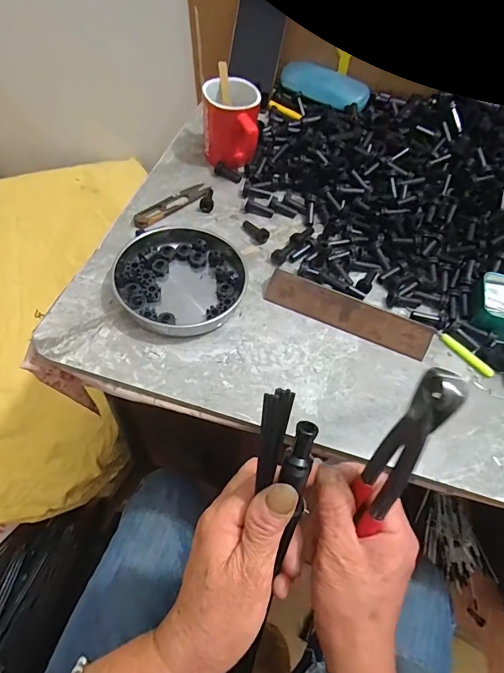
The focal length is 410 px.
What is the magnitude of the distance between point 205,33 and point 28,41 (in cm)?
46.1

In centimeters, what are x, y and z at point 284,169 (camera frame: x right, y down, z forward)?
(4.6, -23.9, 59.4)

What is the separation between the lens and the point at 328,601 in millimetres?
247

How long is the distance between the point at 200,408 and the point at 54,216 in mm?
699

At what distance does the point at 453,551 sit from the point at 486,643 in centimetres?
22.4

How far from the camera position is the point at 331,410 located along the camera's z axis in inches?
15.89

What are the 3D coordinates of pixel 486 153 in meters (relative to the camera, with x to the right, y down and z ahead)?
(0.340, -0.264, 0.601)

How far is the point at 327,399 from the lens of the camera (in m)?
0.41

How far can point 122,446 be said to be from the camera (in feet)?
2.83

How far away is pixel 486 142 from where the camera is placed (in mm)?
598

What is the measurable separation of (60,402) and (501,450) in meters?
0.74

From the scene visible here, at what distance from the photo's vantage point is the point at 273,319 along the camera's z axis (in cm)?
45.8

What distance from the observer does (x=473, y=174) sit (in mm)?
587

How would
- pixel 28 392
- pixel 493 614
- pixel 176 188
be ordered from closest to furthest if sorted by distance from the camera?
pixel 176 188 → pixel 28 392 → pixel 493 614

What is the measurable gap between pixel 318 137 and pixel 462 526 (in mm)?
996

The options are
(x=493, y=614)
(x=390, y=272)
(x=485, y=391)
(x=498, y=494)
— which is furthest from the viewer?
(x=493, y=614)

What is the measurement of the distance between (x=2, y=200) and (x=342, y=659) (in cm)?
96.5

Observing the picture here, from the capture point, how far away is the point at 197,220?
53.7 cm

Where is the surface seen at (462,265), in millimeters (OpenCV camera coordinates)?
(261, -88, 515)

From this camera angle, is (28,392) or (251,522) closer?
(251,522)

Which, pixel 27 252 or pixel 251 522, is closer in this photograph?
pixel 251 522

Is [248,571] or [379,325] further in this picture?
[379,325]

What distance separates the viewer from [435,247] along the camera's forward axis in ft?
1.74
